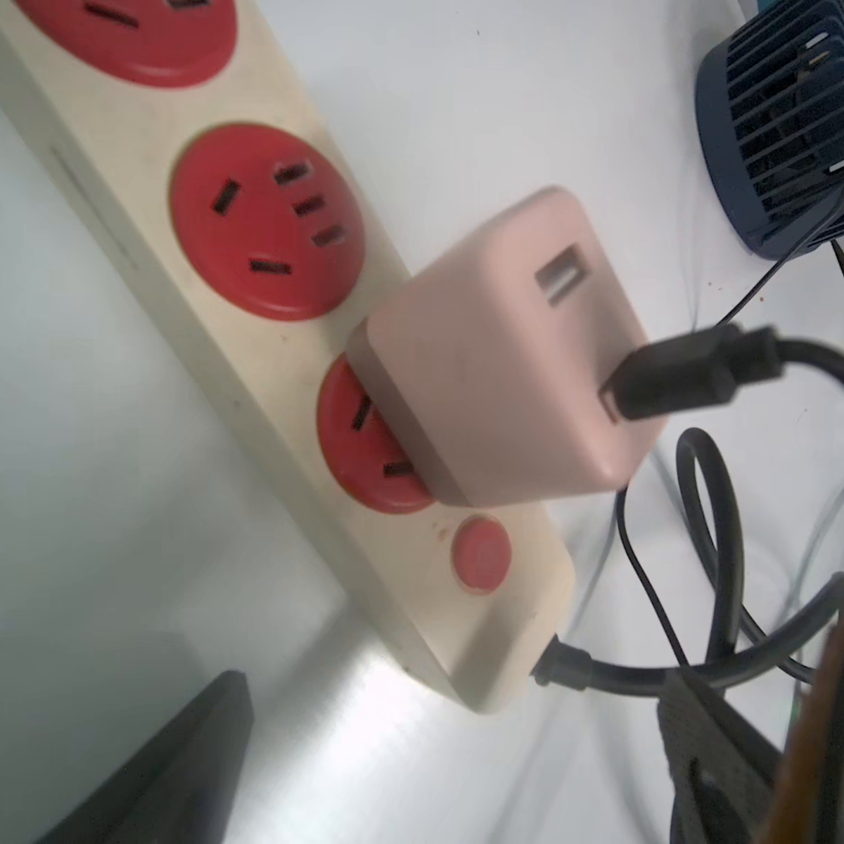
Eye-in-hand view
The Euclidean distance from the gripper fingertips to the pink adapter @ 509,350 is 6.7 cm.
